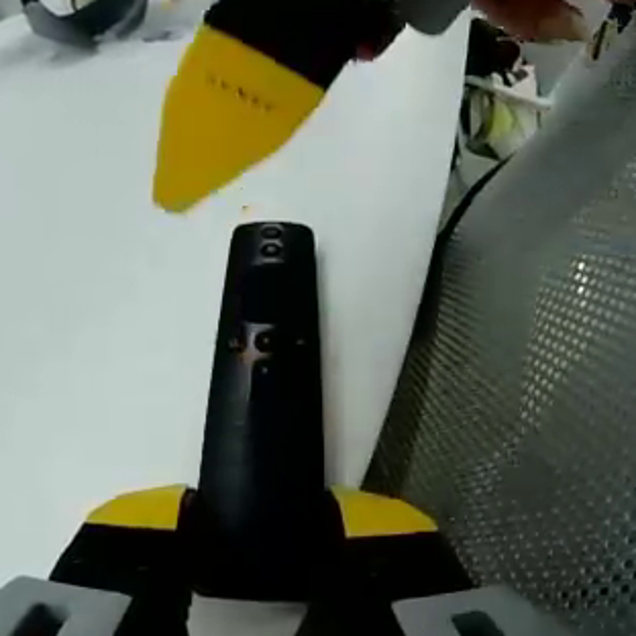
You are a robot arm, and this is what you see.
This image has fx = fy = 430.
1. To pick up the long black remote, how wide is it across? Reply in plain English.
The long black remote measures 3.4cm across.
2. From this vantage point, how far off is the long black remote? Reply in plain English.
Seen from the camera, the long black remote lies at a depth of 10.4cm.
